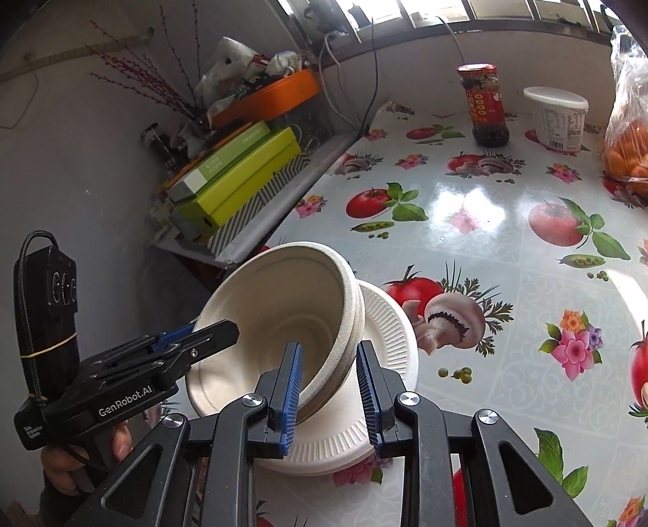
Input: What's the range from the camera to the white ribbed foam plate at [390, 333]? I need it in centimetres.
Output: I'd estimate 19.3 cm.
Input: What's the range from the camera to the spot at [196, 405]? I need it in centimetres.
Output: I'd estimate 13.1 cm.
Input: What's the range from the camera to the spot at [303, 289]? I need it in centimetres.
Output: I'd estimate 18.8 cm.
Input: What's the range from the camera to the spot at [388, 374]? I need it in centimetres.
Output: I'd estimate 9.2 cm.
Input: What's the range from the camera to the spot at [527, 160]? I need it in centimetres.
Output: I'd estimate 27.7 cm.
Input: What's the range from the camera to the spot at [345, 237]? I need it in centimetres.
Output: I'd estimate 32.9 cm.
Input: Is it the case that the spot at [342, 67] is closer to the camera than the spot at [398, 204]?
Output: No.
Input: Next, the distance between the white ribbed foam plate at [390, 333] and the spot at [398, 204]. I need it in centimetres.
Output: The distance is about 19.2 cm.
